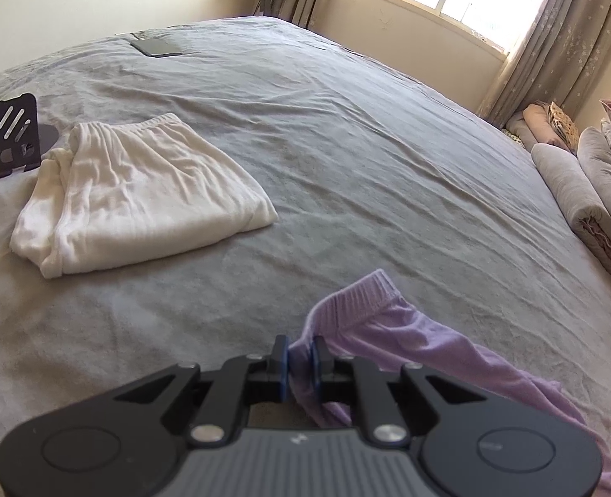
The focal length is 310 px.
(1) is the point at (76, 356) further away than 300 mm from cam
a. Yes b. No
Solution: b. No
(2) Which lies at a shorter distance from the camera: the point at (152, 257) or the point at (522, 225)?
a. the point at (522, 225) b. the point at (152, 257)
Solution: b. the point at (152, 257)
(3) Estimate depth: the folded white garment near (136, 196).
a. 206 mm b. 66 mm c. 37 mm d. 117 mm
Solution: a. 206 mm
